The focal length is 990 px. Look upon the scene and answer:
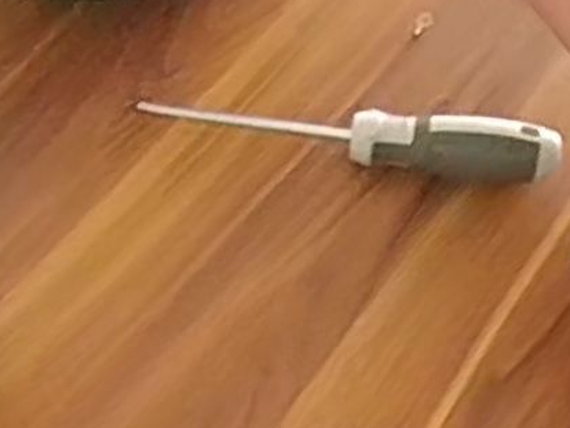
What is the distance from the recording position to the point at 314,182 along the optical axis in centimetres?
42.3

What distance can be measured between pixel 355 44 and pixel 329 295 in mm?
131

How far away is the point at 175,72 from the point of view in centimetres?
45.3

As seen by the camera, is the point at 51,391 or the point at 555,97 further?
the point at 555,97

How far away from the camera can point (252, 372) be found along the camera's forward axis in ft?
1.251

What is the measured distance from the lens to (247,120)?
43.6cm

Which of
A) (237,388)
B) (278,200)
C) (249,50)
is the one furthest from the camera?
(249,50)

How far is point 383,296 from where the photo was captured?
397 millimetres

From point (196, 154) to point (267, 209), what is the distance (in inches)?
1.60

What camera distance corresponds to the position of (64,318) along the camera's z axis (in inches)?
15.48

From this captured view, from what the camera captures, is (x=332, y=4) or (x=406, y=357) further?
(x=332, y=4)

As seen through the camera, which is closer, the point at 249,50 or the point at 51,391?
the point at 51,391

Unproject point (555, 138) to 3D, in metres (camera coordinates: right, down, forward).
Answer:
(0.112, -0.032, 0.408)

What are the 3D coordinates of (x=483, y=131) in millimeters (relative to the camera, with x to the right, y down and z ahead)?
(83, -35, 412)

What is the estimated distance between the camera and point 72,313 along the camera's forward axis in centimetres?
39.4

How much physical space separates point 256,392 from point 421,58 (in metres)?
0.200

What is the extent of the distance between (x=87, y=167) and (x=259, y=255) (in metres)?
0.083

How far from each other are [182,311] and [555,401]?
14.8 cm

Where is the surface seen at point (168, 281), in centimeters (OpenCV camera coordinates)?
(-4.6, 2.7, 40.0)

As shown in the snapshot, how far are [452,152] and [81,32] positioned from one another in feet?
0.598

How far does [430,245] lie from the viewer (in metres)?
0.409

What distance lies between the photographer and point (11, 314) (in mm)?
394

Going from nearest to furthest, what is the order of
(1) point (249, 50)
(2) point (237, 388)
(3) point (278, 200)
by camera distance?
(2) point (237, 388) → (3) point (278, 200) → (1) point (249, 50)
